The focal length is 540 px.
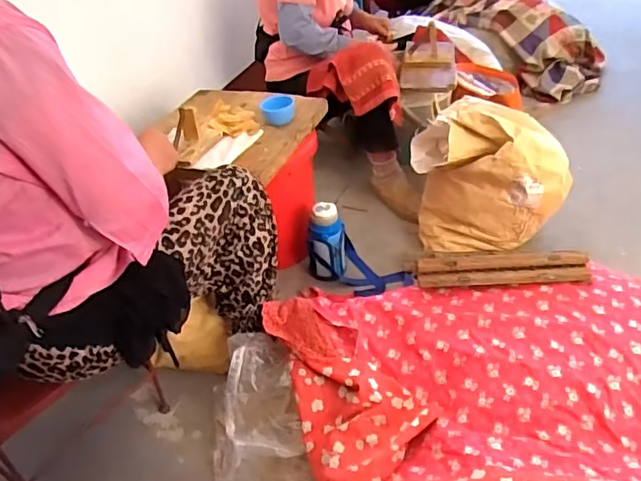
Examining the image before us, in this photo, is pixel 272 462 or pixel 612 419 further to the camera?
pixel 272 462

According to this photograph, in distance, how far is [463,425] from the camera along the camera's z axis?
2.768ft

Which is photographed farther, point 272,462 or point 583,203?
point 583,203

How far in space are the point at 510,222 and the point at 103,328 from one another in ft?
3.116

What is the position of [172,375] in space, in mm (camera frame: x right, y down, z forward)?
(-315, 288, 1153)

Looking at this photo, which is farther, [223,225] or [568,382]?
[223,225]

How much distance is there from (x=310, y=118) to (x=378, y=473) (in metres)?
0.798

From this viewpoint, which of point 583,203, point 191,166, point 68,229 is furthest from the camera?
point 583,203

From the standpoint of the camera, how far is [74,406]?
3.504 feet

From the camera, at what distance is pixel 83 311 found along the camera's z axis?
782 mm

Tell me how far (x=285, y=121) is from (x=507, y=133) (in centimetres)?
51.8

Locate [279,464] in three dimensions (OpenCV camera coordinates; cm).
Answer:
(-7.9, 43.0, 104.2)

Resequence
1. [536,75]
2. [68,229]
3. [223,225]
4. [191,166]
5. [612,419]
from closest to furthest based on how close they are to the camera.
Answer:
[68,229]
[612,419]
[223,225]
[191,166]
[536,75]

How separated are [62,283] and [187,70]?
1523mm

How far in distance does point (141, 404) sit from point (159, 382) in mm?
55

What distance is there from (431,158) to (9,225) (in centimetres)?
102.1

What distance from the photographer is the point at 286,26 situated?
155.9 cm

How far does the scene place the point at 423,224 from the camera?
57.96 inches

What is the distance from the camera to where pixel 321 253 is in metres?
1.345

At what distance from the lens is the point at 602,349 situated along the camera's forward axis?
887mm

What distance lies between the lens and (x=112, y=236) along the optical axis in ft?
2.372

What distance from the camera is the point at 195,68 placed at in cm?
210.1

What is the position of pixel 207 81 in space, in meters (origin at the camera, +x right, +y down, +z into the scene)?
(-0.456, -0.639, 2.145)
